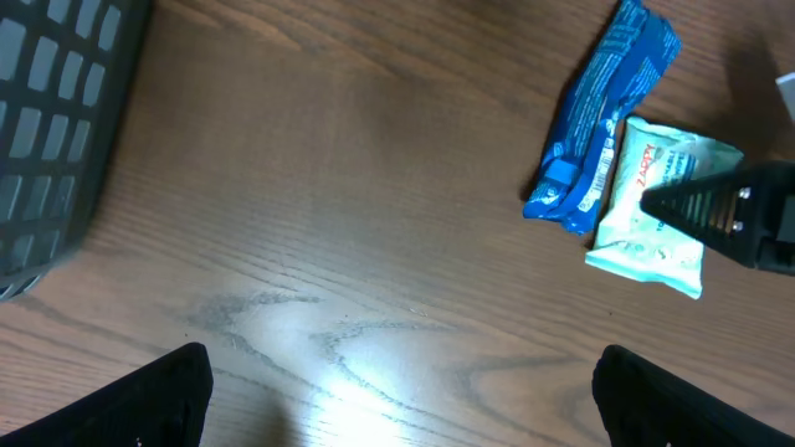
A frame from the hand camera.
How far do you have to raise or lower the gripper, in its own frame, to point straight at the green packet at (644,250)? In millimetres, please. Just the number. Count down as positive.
88
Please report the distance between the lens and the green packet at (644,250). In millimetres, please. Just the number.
322
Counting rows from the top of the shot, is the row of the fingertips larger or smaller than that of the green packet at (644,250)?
larger
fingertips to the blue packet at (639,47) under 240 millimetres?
no
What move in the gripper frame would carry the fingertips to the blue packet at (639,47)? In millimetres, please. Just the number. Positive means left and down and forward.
-176, -60, 252
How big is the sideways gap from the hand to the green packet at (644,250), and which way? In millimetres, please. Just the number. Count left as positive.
-196
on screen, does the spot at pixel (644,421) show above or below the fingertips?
below
